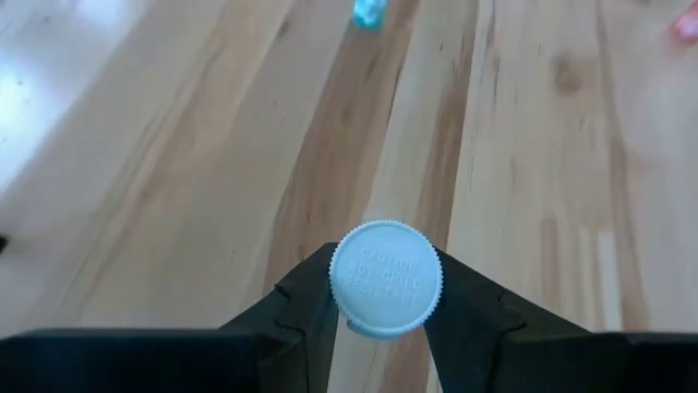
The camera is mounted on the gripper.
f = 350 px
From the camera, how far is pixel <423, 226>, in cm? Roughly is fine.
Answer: 18
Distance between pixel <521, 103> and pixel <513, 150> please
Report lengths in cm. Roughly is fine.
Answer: 4
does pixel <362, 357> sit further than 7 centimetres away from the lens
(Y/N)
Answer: Y
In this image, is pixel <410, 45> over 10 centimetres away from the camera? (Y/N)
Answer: Y
